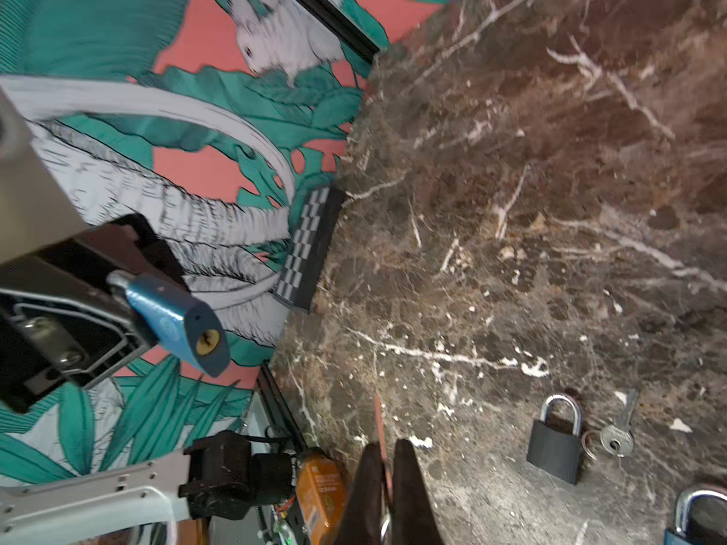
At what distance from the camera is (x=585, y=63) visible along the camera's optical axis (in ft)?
0.88

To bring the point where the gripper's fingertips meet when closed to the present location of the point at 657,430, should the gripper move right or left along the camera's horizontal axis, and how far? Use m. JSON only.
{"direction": "right", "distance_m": 0.167}

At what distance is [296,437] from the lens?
19.67 inches

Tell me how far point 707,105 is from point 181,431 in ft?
2.96

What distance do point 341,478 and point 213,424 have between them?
1.548 feet

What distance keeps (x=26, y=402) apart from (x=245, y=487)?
0.943 ft

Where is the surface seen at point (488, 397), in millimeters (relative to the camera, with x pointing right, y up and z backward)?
(108, -101, -254)

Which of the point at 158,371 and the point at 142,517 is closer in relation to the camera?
the point at 142,517

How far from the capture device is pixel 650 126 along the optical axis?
0.21m

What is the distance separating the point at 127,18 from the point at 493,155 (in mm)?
634

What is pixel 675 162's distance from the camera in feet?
0.63

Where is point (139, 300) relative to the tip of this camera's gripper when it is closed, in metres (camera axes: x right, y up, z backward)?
(-0.093, 0.043, -0.034)

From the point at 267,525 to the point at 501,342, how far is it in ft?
1.57

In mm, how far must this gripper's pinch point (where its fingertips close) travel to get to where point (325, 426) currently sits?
392

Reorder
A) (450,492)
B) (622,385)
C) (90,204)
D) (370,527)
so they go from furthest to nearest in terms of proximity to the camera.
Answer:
(90,204) > (450,492) > (622,385) > (370,527)

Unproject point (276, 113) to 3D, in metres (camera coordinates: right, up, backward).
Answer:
(-0.182, 0.314, -0.673)

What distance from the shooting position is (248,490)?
1.268 ft

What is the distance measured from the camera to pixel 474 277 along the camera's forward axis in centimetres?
30.3

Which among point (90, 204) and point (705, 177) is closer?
point (705, 177)

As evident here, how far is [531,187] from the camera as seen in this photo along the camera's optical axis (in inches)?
10.94

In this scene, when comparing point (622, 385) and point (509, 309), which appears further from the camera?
point (509, 309)

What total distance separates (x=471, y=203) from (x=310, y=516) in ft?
1.24

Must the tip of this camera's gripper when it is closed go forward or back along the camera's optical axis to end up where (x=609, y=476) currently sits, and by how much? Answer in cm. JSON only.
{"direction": "forward", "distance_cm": 8.3}

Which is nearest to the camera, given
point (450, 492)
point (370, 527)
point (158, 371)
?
point (370, 527)

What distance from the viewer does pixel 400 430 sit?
0.32 metres

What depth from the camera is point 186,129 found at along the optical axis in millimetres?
602

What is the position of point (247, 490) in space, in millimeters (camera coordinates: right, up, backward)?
(-144, -256, -386)
